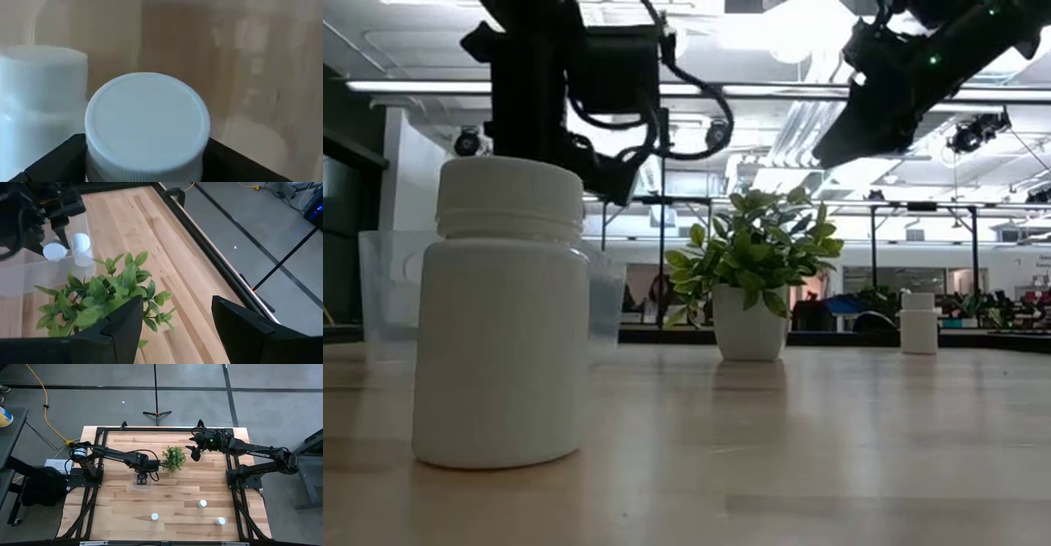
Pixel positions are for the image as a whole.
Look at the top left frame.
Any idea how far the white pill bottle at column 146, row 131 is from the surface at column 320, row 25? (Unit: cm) Roughly 9.2 centimeters.
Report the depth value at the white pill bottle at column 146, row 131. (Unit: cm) Roughly 8.5 centimeters.
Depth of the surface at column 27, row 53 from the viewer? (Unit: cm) Roughly 11.3 centimeters.
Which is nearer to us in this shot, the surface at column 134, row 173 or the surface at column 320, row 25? The surface at column 134, row 173.
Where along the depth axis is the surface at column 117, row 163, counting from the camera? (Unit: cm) Roughly 7.8 centimeters.
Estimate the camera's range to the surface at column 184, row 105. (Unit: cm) Roughly 9.2 centimeters.
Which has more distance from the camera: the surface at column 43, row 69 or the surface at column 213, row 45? The surface at column 213, row 45.
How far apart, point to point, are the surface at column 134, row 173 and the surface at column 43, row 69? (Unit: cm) Roughly 5.1 centimeters.
